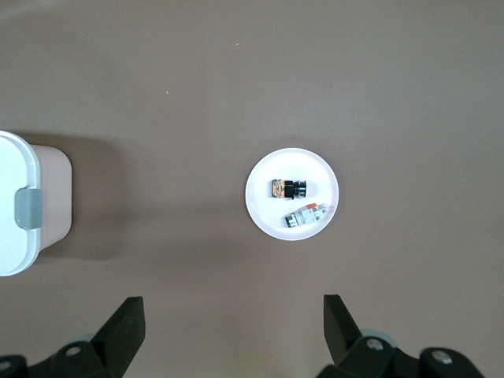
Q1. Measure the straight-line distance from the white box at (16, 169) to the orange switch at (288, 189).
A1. They're about 45.8 centimeters apart.

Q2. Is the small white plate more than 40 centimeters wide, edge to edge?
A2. No

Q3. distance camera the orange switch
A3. Approximately 59.7 centimeters.

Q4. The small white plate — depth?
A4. Roughly 62.1 centimeters.

